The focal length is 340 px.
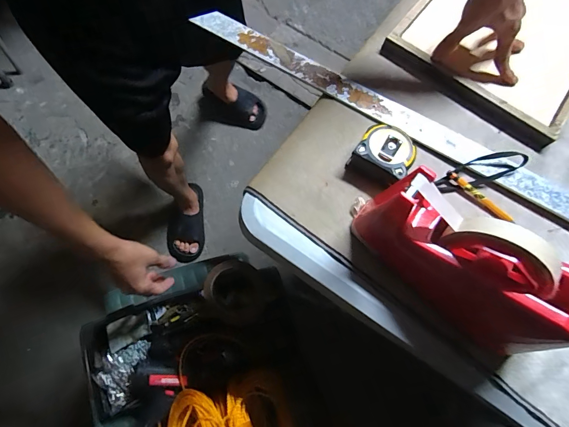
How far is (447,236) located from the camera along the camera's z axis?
0.329 metres

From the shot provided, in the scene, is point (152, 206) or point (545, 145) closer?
point (545, 145)

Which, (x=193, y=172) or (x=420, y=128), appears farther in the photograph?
(x=193, y=172)

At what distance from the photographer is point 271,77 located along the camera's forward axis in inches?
54.21

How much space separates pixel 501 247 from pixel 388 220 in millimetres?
108

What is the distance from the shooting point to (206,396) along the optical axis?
55.2 centimetres

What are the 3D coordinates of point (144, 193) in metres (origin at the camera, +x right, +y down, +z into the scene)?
(-0.506, -0.074, 1.185)

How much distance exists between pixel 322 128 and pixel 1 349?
1.184 metres

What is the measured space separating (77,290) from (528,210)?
3.986 ft

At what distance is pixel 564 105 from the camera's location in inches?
18.68

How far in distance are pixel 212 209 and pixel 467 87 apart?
869 mm

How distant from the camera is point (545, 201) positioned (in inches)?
16.99

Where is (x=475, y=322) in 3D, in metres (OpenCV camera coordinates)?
(0.194, 0.111, 0.361)

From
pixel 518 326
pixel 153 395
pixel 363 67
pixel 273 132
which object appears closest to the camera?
pixel 518 326

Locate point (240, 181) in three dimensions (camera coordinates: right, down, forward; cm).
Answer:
(-16.2, -11.6, 121.1)

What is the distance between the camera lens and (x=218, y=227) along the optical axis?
3.756ft

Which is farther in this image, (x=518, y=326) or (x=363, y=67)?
(x=363, y=67)

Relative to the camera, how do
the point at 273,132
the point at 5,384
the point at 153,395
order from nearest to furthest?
the point at 153,395, the point at 5,384, the point at 273,132

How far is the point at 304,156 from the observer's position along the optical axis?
0.430 m

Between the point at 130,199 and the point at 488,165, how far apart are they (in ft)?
3.531

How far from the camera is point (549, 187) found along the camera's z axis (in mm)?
441

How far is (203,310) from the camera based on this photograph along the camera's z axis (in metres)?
0.646

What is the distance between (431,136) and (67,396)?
117.9 centimetres
